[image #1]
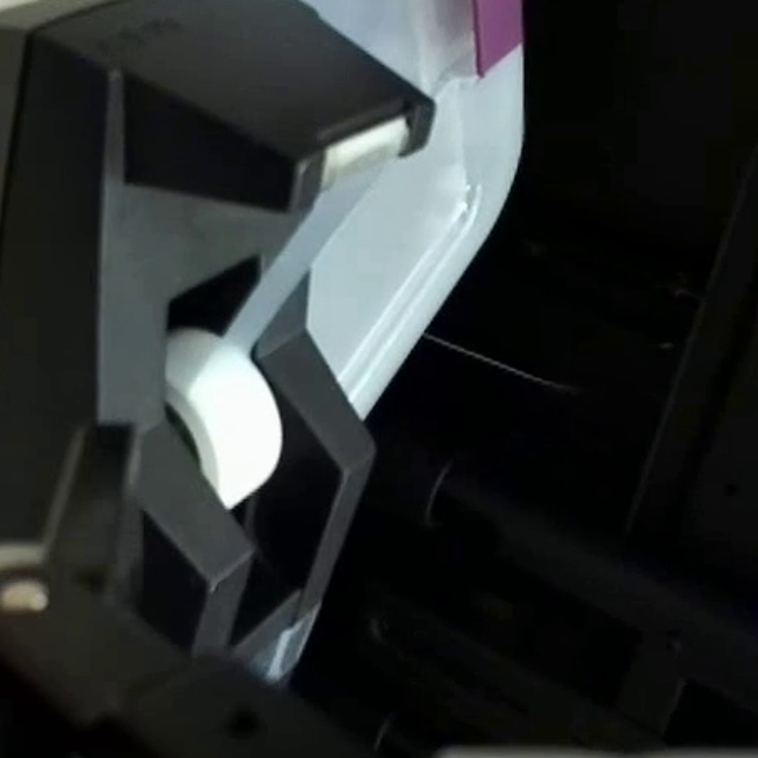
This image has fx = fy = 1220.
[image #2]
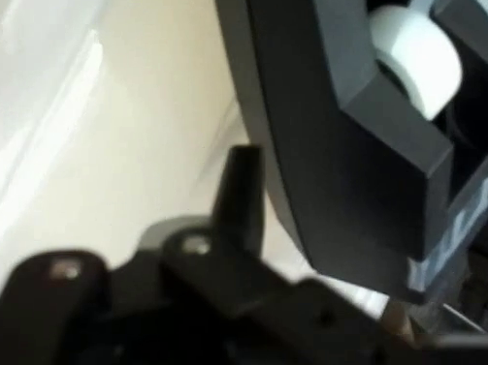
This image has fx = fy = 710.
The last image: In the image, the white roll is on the right.
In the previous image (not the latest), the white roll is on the left.
